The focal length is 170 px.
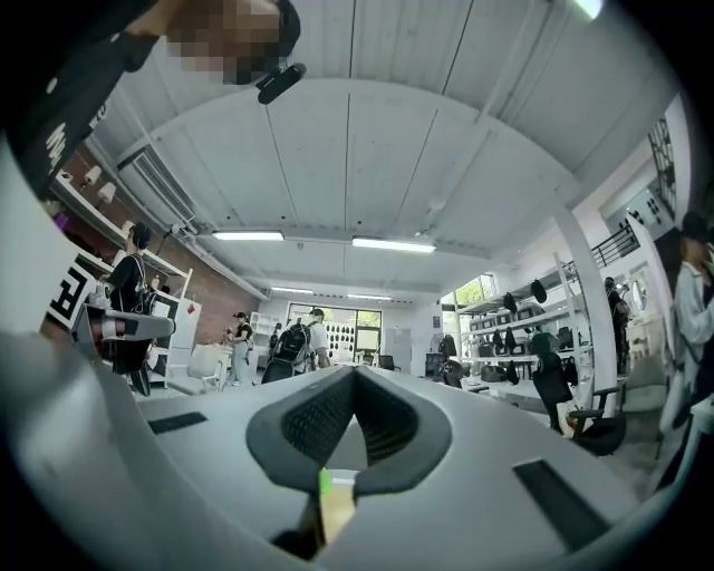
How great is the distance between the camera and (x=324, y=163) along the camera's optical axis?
1.589m

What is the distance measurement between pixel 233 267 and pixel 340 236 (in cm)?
368.8

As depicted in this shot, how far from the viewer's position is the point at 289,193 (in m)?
1.985

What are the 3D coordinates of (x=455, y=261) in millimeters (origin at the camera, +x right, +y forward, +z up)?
(2064, 3163, 447)

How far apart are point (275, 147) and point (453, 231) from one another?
265.2cm

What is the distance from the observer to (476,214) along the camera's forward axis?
1.978 meters

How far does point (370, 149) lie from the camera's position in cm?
141.8

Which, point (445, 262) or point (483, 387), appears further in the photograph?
point (445, 262)

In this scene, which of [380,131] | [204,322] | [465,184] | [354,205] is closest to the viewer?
[380,131]

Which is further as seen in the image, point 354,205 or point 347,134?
point 354,205

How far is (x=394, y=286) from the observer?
14.618 ft

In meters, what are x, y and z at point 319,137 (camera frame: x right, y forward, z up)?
(-0.343, 1.319, 1.407)

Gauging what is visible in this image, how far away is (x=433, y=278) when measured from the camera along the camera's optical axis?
13.246ft

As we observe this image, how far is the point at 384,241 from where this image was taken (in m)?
2.211

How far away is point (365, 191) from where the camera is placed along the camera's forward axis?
1.907m

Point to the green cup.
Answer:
[326, 484]

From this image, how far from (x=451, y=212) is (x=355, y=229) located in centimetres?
143.1

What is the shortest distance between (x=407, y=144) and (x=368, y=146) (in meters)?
0.377
